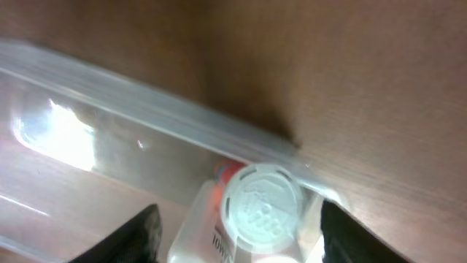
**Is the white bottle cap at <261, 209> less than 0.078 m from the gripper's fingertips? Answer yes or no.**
yes

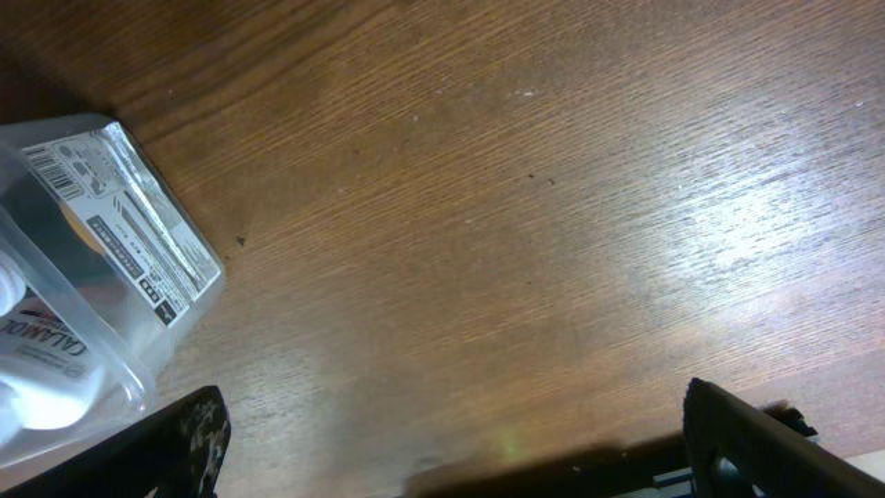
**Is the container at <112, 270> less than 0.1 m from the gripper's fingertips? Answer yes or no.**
no

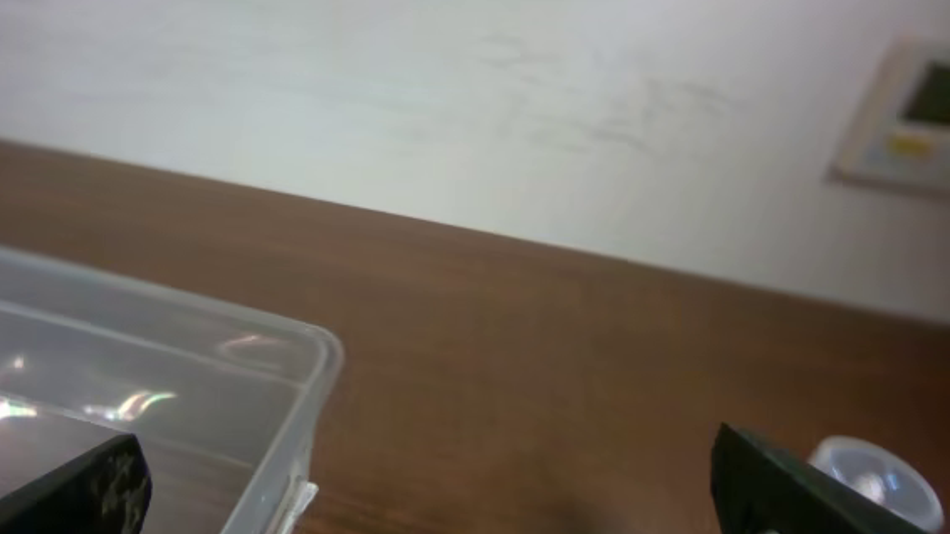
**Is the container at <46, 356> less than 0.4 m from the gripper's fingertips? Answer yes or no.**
yes

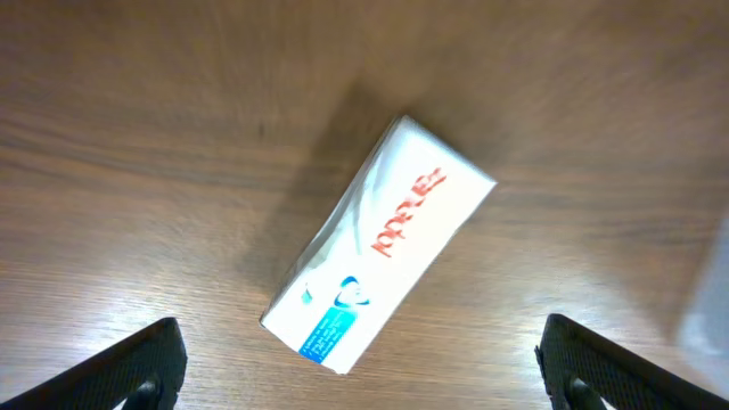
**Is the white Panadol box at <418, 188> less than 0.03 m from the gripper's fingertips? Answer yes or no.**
no

